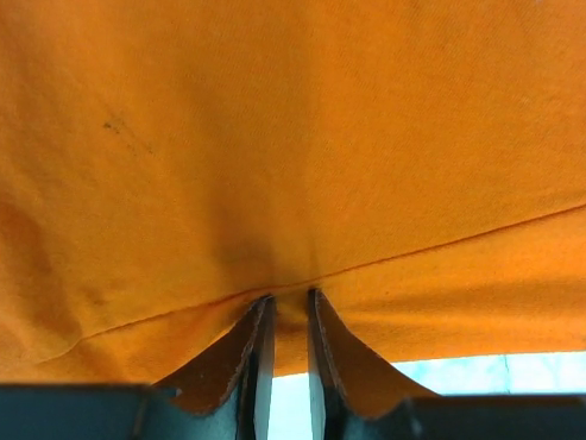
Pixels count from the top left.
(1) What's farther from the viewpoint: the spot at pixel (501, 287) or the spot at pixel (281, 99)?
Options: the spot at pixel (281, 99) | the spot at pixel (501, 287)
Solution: the spot at pixel (501, 287)
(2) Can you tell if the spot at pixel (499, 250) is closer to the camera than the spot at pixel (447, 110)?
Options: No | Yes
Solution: No
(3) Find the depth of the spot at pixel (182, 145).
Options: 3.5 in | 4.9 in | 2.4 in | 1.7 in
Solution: 4.9 in
